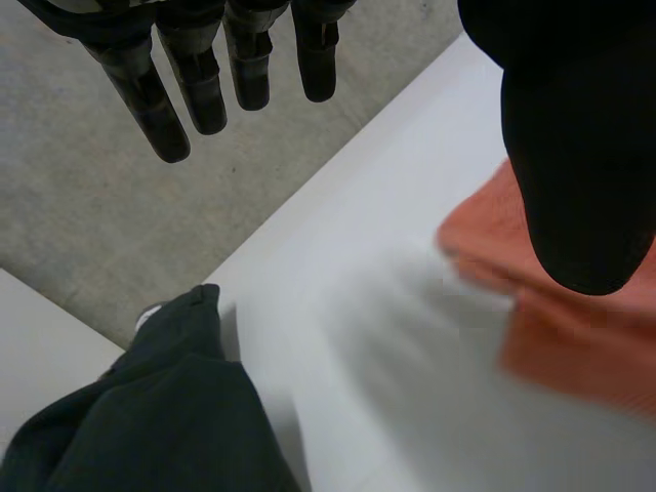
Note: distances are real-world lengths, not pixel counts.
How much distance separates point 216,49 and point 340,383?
55.8 centimetres

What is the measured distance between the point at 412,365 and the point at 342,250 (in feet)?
0.59

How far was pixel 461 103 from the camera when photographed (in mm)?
454

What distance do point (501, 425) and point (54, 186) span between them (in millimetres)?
684

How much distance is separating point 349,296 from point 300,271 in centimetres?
11.2

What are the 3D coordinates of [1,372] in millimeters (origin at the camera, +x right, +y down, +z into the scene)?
(-404, 152, 492)

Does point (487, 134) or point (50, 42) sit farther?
point (50, 42)

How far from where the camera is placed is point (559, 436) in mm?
152

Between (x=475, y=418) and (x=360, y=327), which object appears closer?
(x=475, y=418)

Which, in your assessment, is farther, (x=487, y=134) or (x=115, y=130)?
(x=115, y=130)

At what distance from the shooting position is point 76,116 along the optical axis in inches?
23.23

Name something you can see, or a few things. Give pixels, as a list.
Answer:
- towel (585, 338)

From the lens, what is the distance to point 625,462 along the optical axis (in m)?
0.13

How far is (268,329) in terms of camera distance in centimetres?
38.1

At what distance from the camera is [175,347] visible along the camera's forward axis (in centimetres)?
33.0

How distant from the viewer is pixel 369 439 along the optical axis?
208 millimetres

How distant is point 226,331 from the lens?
456 mm

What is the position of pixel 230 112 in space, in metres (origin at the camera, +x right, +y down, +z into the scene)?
(-0.159, -0.220, 0.643)
